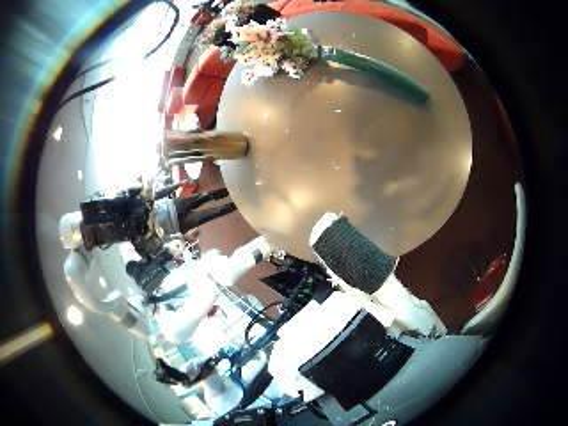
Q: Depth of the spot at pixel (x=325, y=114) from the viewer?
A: Around 0.272 m.
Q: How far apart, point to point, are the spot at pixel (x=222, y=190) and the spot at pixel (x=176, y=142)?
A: Close to 1.327 m.
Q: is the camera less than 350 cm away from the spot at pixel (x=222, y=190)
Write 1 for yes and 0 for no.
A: 1
